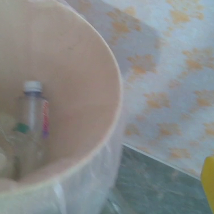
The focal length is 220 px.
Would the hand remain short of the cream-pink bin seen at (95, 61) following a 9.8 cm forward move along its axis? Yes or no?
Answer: yes
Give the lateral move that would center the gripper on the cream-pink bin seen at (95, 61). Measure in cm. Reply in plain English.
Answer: I'd say 0.6 cm to the right.
